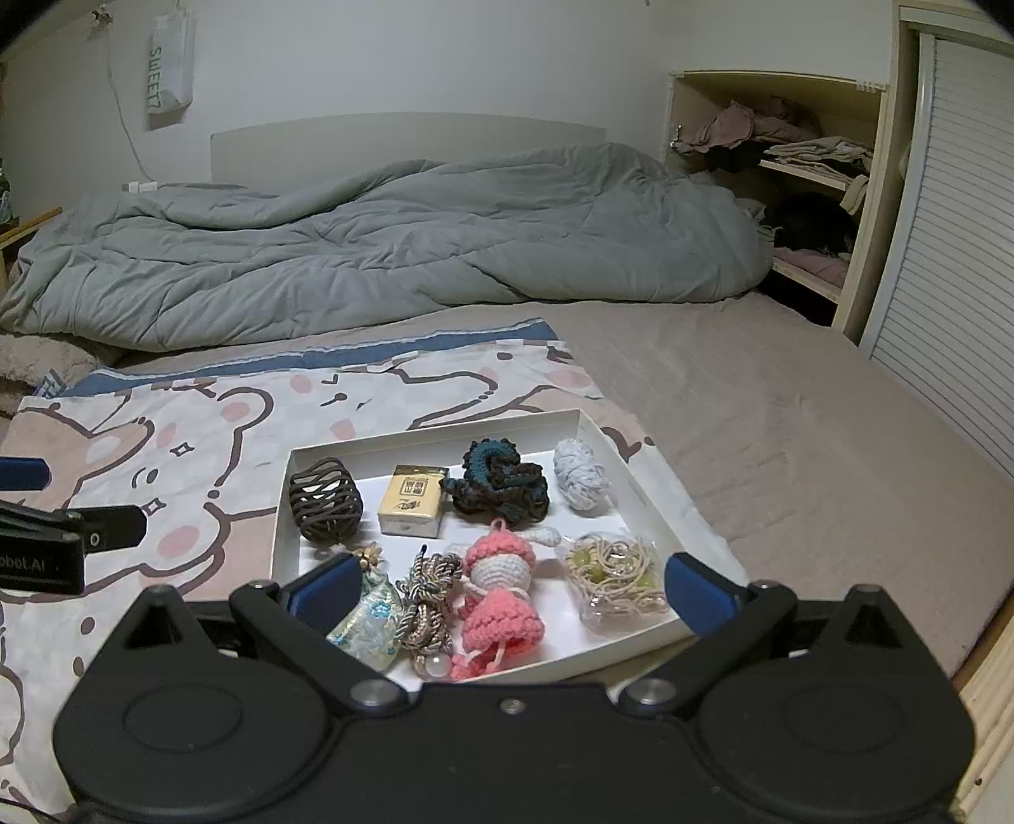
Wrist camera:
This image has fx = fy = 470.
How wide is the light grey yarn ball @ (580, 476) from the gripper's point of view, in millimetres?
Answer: 45 millimetres
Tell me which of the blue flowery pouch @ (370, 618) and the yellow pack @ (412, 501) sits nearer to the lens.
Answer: The blue flowery pouch
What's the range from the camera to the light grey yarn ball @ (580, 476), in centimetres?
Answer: 43.3 centimetres
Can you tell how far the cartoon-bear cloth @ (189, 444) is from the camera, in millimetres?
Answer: 488 millimetres
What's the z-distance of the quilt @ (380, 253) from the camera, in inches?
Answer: 32.3 inches
